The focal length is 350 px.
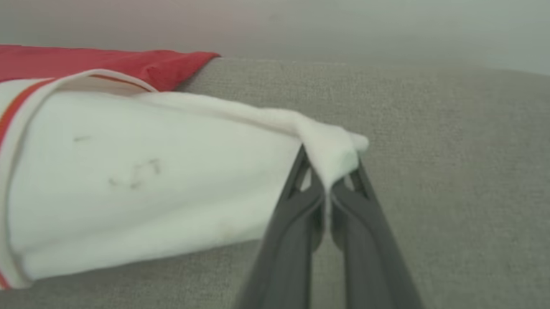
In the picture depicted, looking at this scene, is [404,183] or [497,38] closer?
[404,183]

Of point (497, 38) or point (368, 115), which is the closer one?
point (368, 115)

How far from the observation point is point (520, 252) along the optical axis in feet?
0.624

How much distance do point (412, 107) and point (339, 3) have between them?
19.6cm

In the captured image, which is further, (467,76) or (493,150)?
(467,76)

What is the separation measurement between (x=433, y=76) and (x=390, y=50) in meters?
0.178

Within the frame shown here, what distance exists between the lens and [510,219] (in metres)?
0.201

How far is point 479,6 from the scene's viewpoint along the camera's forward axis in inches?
14.55

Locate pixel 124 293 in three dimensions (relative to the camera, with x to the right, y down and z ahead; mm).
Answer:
(-73, 68, 188)

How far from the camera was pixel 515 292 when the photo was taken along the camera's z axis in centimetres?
17.9

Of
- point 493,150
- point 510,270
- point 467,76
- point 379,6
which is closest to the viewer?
point 510,270

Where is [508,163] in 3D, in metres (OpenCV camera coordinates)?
(0.160, 0.007, 0.222)

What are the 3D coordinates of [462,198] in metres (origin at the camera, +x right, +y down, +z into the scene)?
(0.117, 0.028, 0.209)

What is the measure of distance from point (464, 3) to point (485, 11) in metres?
0.030

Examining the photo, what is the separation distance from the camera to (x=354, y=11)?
0.395 metres

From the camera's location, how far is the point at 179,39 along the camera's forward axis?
0.456 meters

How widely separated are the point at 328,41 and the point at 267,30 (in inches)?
3.10

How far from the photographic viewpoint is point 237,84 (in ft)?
0.907

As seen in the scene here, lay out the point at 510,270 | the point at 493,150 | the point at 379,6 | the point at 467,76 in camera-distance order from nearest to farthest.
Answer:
the point at 510,270, the point at 493,150, the point at 467,76, the point at 379,6

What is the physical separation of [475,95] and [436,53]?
20.2 centimetres

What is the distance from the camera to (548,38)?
1.301ft

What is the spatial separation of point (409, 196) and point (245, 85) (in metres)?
0.147

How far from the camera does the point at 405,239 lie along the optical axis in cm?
19.6
